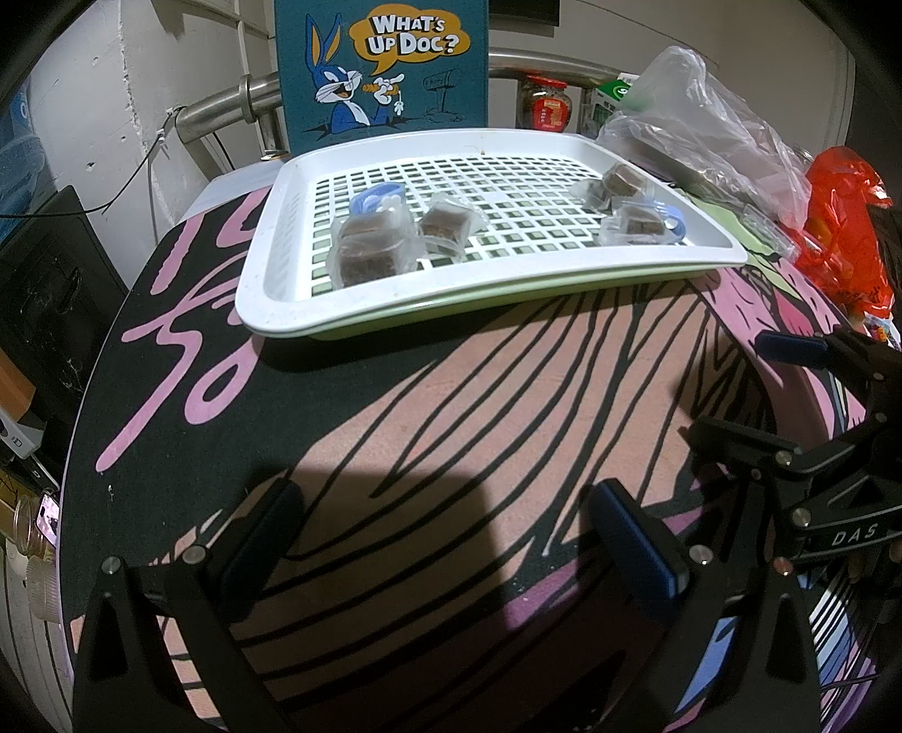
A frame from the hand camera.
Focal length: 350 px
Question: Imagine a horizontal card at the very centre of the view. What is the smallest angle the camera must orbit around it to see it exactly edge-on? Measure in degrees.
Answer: 51 degrees.

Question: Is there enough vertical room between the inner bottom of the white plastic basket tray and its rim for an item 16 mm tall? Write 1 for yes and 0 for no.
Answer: 1

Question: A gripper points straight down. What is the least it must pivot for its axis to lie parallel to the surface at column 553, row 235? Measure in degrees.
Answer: 89 degrees.

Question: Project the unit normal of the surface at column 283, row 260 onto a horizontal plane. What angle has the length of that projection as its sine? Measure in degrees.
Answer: 75 degrees.

